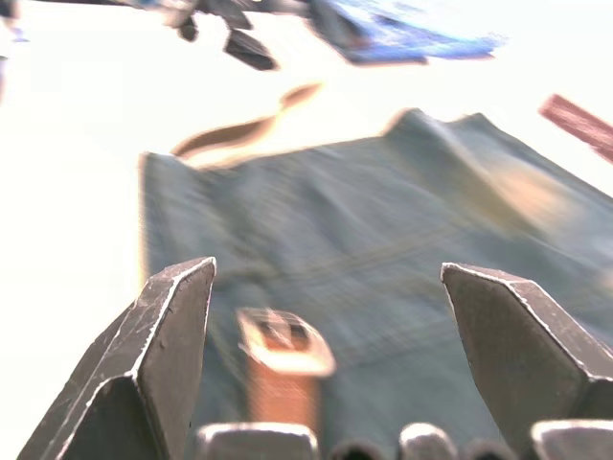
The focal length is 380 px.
What's the distance from my viewpoint to point <509, 112>? 21 inches
Under 4 inches from the camera, point <374, 278>? True or false? False
does point <318, 206> exceed 20 inches in distance from the camera
True or false? False
